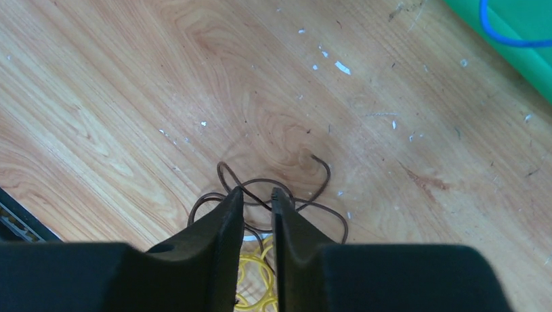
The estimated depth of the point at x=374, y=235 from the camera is 164 millimetres.
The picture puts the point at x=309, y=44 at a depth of 141 millimetres.
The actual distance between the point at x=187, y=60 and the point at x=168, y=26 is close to 20 millimetres.
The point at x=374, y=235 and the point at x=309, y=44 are 109 millimetres apart.
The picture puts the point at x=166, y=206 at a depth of 179 millimetres.
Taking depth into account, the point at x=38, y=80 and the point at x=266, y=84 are 137 millimetres apart.
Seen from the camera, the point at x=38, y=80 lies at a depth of 168 millimetres.
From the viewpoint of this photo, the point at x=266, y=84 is 149 millimetres away.
